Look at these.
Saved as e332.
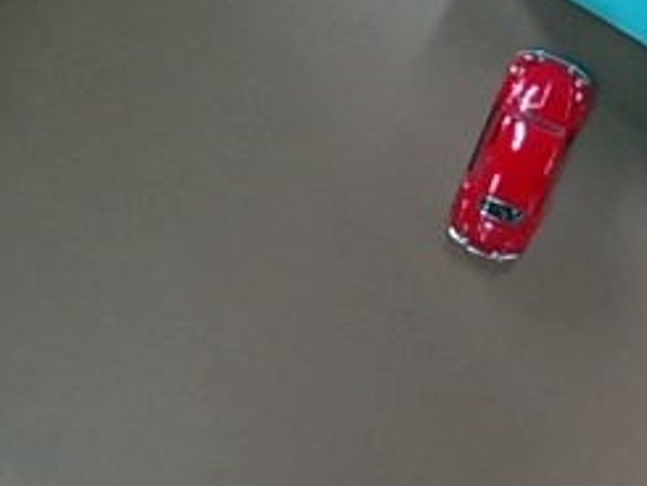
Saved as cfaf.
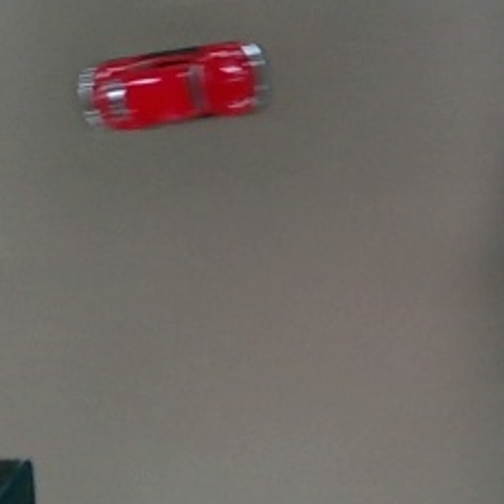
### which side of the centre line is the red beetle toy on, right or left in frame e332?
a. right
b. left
a.

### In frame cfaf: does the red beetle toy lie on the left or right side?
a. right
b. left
b.

